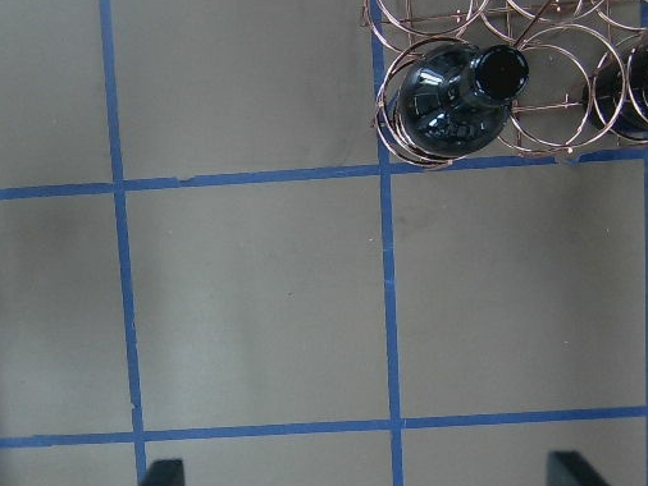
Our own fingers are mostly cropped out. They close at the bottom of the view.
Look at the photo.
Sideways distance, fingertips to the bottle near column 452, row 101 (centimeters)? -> 6.6 to the right
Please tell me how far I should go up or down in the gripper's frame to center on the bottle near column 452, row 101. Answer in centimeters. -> 12.7 up
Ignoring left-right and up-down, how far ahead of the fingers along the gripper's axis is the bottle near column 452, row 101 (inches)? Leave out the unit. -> 7.8
